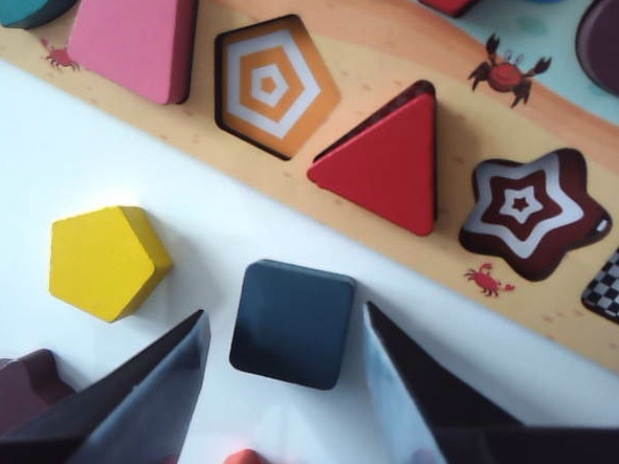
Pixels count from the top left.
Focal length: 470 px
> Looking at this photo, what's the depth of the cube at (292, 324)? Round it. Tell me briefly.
I'd estimate 13 centimetres.
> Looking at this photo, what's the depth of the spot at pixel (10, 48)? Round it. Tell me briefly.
I'd estimate 15 centimetres.
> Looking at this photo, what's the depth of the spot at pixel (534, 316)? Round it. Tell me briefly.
I'd estimate 13 centimetres.
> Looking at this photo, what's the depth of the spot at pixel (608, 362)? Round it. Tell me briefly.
I'd estimate 13 centimetres.
